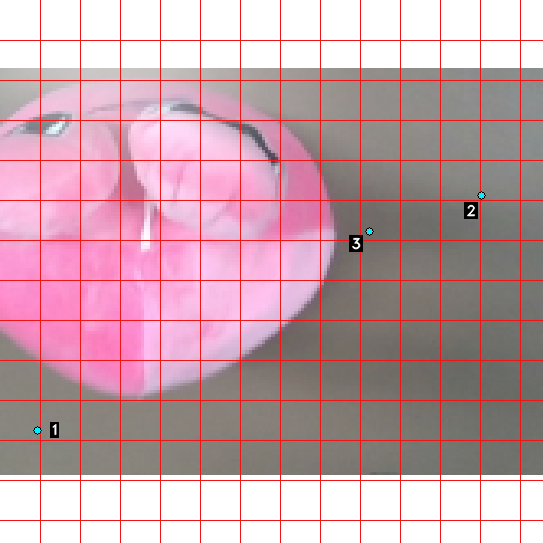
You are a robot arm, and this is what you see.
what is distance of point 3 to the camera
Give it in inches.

around 15.7 inches

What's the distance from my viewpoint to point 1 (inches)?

around 16.8 inches

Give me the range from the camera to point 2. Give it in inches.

around 15.7 inches

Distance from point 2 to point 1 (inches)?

around 12.5 inches

